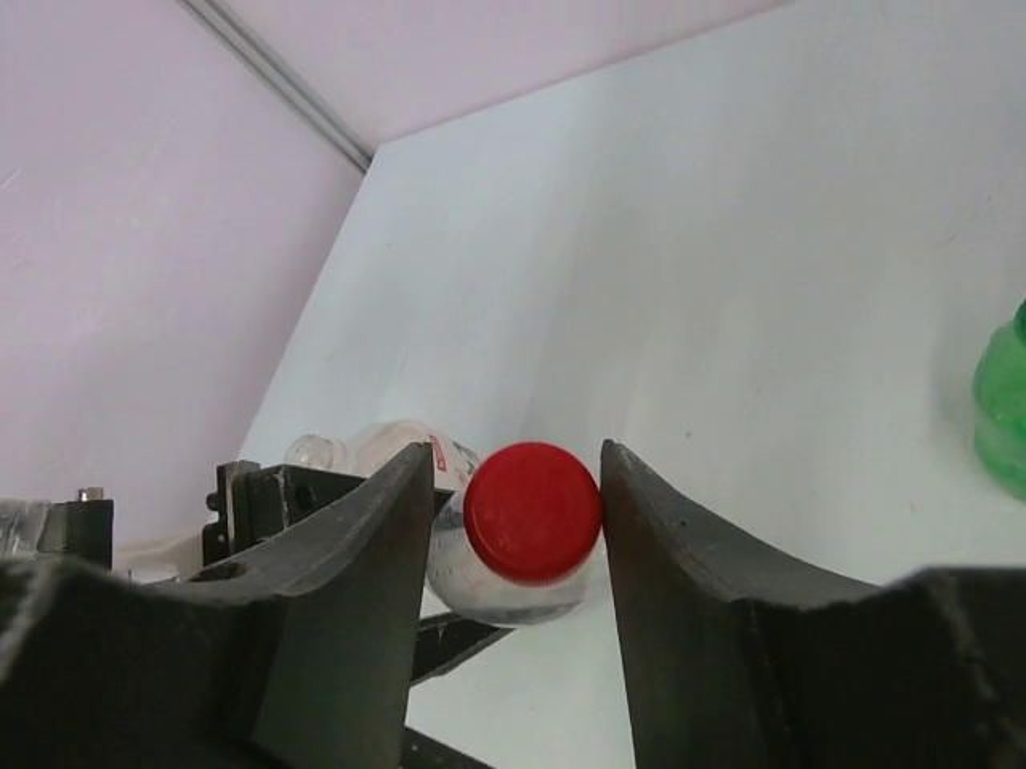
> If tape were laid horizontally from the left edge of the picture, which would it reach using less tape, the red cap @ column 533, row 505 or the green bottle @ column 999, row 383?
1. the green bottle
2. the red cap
2
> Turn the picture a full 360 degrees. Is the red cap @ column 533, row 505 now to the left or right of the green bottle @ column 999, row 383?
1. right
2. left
2
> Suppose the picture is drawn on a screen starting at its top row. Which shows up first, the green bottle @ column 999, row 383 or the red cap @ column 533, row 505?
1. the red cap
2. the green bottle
2
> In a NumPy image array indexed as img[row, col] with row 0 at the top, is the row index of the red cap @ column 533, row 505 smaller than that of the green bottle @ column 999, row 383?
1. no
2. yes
1
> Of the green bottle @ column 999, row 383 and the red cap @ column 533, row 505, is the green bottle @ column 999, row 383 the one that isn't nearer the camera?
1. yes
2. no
1
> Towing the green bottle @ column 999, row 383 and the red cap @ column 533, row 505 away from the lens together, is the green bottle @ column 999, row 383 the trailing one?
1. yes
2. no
2
